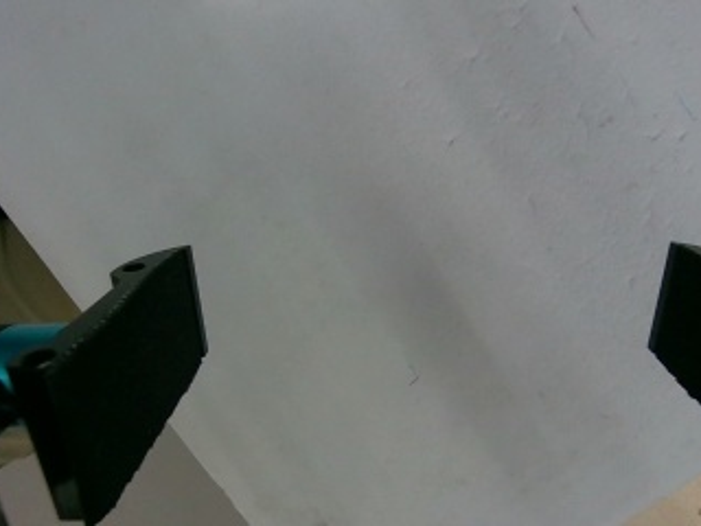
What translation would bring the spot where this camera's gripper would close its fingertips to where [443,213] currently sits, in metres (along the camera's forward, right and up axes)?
(0.080, 0.022, 0.026)

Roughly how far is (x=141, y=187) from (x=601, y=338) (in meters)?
0.201

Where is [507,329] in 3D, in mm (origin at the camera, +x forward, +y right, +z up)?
(192, 65, -27)

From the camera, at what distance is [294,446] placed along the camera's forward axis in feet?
0.676

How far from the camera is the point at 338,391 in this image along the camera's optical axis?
20.2 centimetres

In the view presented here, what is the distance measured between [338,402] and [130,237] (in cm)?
11.2

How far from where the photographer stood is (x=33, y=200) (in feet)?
0.689

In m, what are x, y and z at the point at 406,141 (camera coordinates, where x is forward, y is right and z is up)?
(0.191, 0.023, 0.049)

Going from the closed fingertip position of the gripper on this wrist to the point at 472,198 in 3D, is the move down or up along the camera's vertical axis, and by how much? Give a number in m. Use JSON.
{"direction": "up", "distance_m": 0.032}

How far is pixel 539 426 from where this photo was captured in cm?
19.4

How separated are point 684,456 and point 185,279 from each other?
210mm

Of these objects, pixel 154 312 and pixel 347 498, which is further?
pixel 347 498

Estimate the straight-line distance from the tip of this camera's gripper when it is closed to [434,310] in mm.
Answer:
86

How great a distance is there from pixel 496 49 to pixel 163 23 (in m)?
0.135

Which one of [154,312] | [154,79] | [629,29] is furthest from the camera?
[154,79]

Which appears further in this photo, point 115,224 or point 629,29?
point 115,224

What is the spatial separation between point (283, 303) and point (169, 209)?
0.062 meters

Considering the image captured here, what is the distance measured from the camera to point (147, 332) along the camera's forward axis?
0.082 m

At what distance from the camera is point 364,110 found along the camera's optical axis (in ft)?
0.628

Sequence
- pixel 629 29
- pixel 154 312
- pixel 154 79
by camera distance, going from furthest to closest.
pixel 154 79 > pixel 629 29 > pixel 154 312

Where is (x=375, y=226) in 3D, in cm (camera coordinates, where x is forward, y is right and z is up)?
(19.5, 1.1, 1.5)

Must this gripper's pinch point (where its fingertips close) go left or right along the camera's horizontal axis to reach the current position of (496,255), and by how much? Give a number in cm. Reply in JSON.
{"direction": "right", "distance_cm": 4.4}

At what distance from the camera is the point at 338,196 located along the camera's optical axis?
195mm

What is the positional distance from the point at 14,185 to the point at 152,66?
7.9 cm

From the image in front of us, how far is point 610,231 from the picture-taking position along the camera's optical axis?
0.606 feet

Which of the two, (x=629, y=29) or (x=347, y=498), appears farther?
(x=347, y=498)

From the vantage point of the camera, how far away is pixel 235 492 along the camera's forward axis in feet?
0.691
